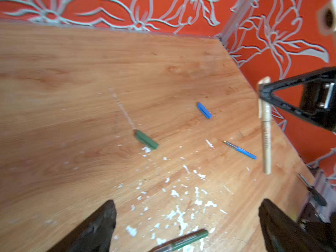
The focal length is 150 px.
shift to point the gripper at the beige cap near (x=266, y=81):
0.111 m to the right; 0.047 m up
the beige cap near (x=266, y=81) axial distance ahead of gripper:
0.142 m
